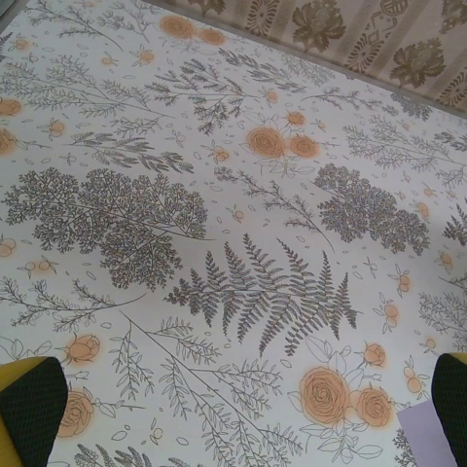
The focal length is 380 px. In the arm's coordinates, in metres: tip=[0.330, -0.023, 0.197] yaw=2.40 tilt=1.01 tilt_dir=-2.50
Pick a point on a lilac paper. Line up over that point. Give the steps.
Lilac paper: at (419, 422)
Where the gripper would land: (169, 425)
Offset right in the image ≈ 0.190 m
Offset up in the image ≈ 0.002 m
Image right, in the arm's axes = (cos(yaw), sin(yaw)) = (cos(2.40), sin(2.40)) = (-0.737, 0.675)
Image up, in the arm's axes = (-sin(yaw), cos(yaw)) = (-0.675, -0.737)
Move = offset right * image right + offset up * image up = 0.190 * (-0.737, 0.675) + 0.002 * (-0.675, -0.737) = (-0.141, 0.127) m
New position = tip + move = (0.330, -0.023) + (-0.141, 0.127) = (0.189, 0.104) m
Length of the move = sqrt((-0.141)^2 + 0.127^2) = 0.190 m
Lined up already (within 0.02 m)? 0.190 >= 0.02, so no
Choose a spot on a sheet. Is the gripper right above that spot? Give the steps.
Sheet: at (247, 240)
Where the gripper would land: (169, 425)
Offset right in the image ≈ 0.054 m
Offset up in the image ≈ 0.142 m
Image right, in the arm's axes = (cos(yaw), sin(yaw)) = (cos(2.40), sin(2.40)) = (-0.737, 0.675)
Image up, in the arm's axes = (-sin(yaw), cos(yaw)) = (-0.675, -0.737)
Move = offset right * image right + offset up * image up = 0.054 * (-0.737, 0.675) + 0.142 * (-0.675, -0.737) = (-0.136, -0.068) m
New position = tip + move = (0.330, -0.023) + (-0.136, -0.068) = (0.194, -0.091) m
Length of the move = sqrt((-0.136)^2 + (-0.068)^2) = 0.152 m
Lined up (within 0.02 m)? 0.152 >= 0.02, so no
